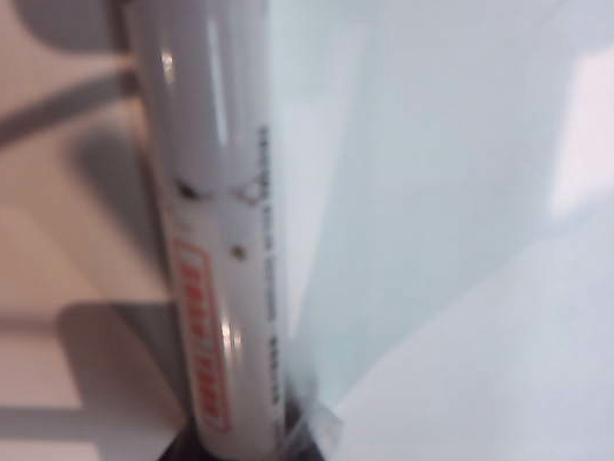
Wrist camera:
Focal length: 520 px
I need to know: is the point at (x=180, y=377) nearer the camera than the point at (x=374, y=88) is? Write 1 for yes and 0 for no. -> 0
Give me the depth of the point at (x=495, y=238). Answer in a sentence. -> The distance between the lens and the point at (x=495, y=238) is 7.9cm.
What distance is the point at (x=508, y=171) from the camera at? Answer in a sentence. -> From the viewpoint of this photo, the point at (x=508, y=171) is 7.3cm away.
